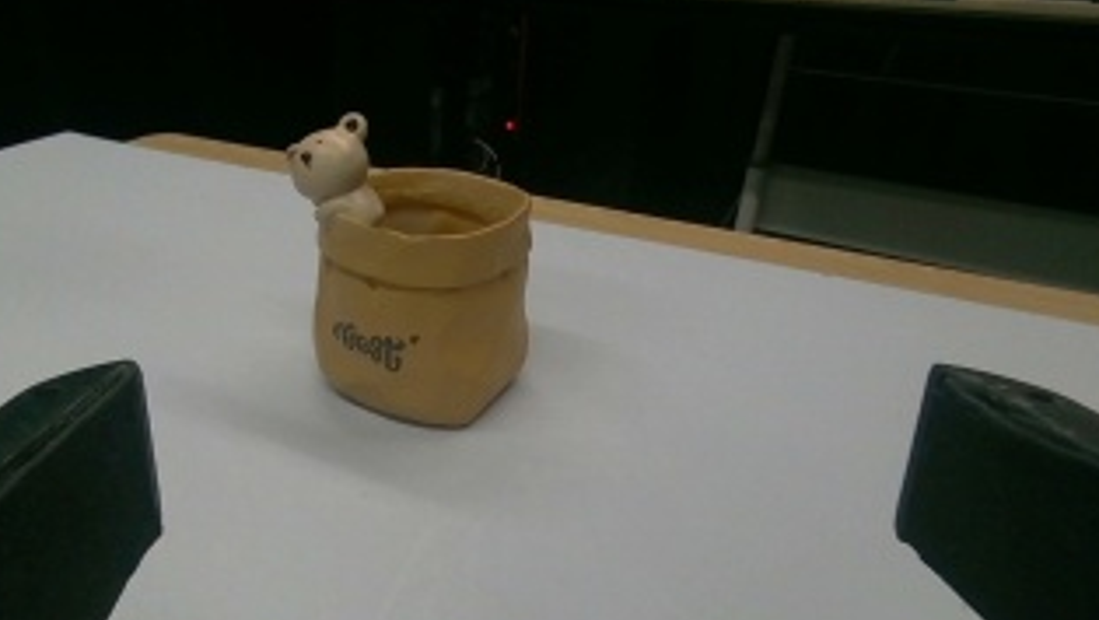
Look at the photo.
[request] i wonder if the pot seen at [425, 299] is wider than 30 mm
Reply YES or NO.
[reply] YES
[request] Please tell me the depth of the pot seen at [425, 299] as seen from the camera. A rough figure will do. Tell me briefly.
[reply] The pot seen at [425, 299] appears at a camera distance of 26 cm.
